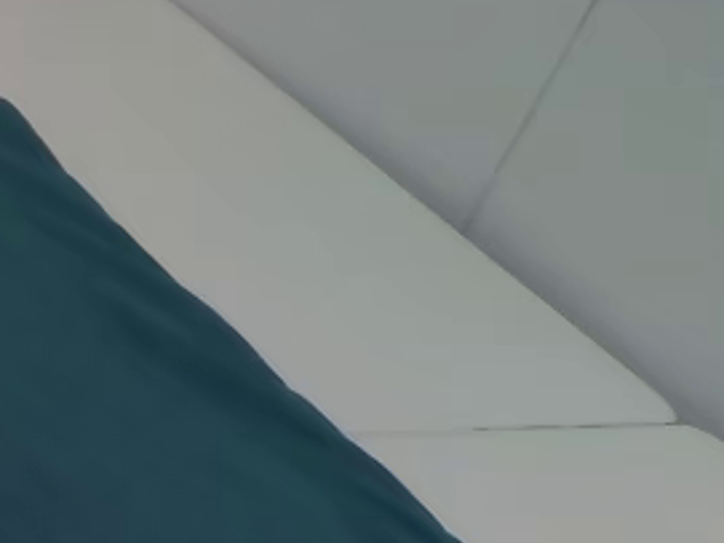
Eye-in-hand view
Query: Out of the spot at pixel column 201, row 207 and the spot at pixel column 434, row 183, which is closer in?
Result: the spot at pixel column 201, row 207
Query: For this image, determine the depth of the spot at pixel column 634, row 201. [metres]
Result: 0.970 m
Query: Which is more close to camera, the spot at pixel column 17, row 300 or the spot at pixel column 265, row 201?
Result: the spot at pixel column 17, row 300
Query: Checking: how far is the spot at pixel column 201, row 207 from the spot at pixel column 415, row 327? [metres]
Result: 0.122 m
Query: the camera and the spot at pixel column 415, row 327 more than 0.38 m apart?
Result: yes
